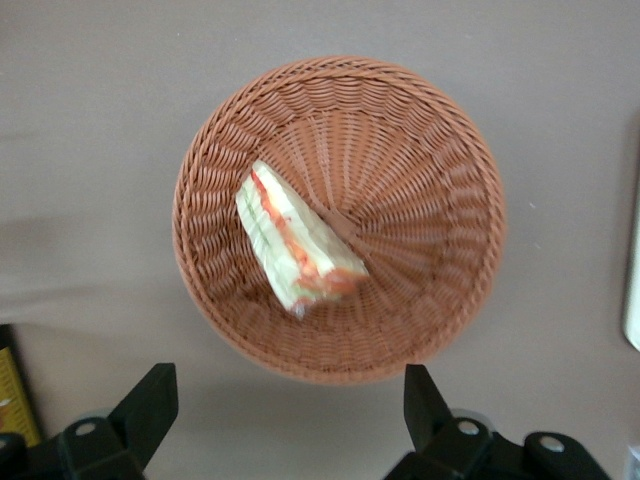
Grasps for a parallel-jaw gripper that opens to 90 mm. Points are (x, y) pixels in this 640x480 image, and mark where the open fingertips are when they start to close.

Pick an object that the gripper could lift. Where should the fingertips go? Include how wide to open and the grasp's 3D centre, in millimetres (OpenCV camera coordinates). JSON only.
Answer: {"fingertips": [[260, 295], [344, 227]], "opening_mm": 88, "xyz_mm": [-17, 14, 305]}

